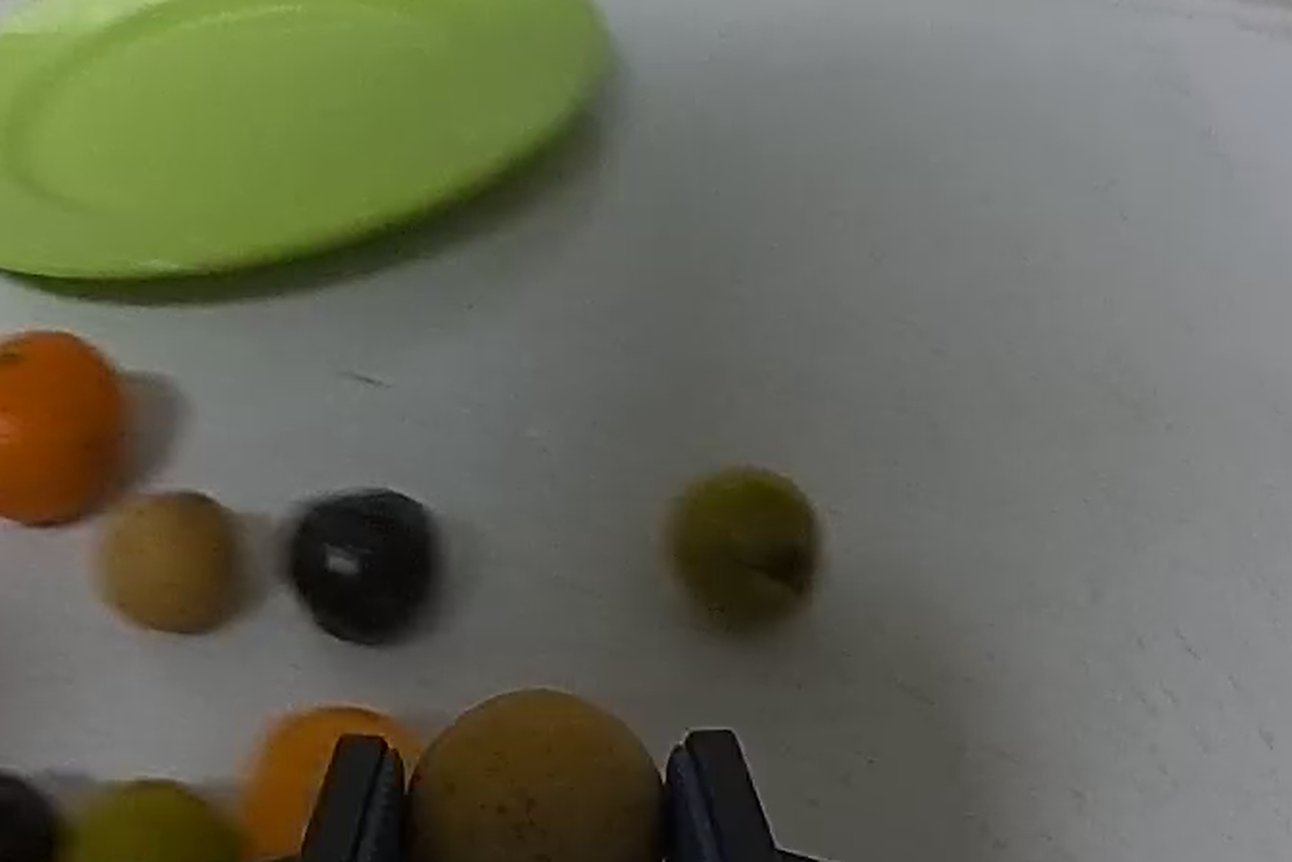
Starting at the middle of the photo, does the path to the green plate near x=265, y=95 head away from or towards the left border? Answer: towards
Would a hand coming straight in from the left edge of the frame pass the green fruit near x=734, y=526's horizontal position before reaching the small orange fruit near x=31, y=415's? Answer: no
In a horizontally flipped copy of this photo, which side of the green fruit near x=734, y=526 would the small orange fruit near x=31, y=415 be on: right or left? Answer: right
